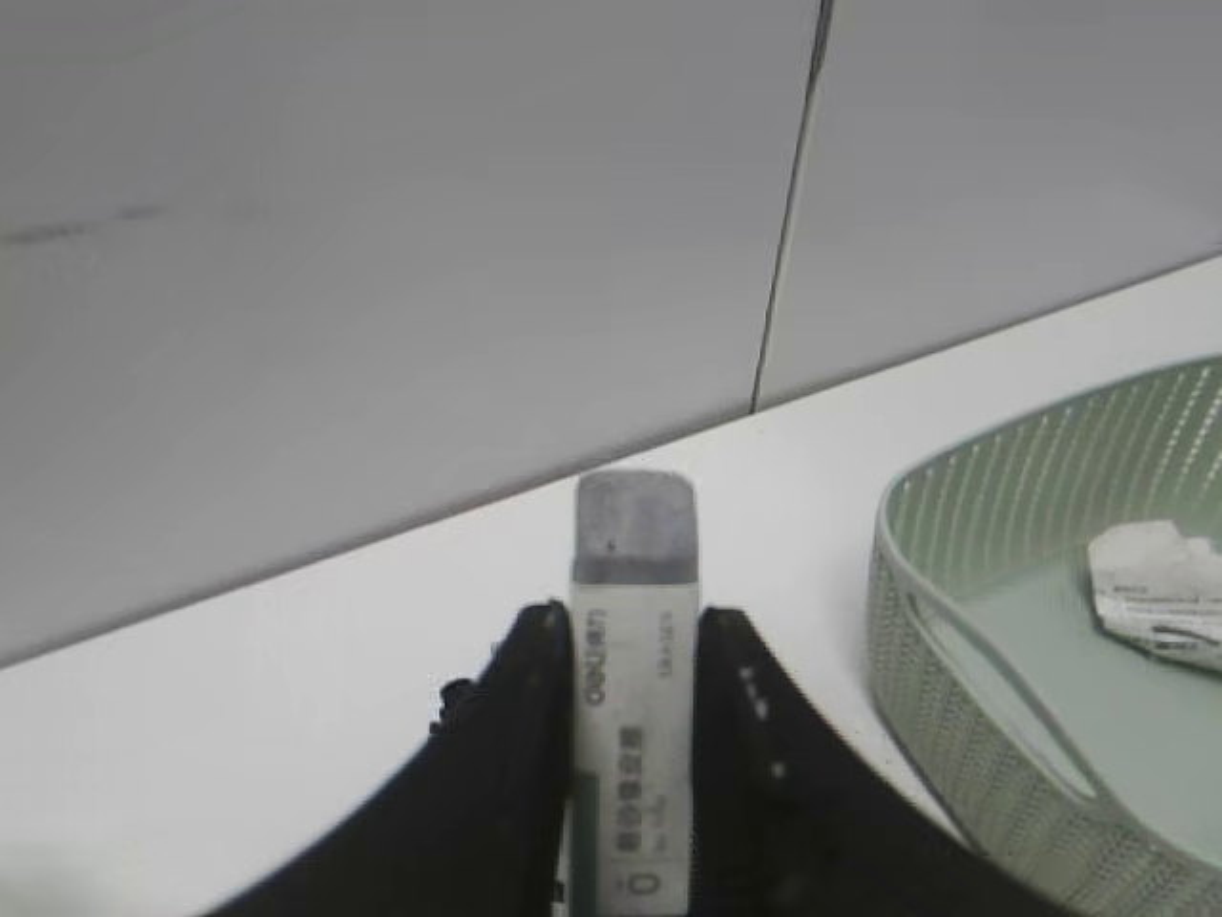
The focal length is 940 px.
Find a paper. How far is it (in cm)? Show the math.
Position in the image: (1156, 591)
Opposite edges: (1154, 520), (1154, 656)
Apparent span = 656 - 520 = 136 px
Real span: about 5.0 cm
Distance = focal length * real span / apparent span = 940 * 5.0 / 136 = 34.6 cm
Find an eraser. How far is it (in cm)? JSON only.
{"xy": [632, 572], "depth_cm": 10.5}
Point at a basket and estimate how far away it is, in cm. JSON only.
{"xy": [955, 669], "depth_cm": 26.4}
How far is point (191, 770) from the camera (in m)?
0.309
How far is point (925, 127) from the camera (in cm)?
42.0
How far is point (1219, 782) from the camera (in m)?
0.313
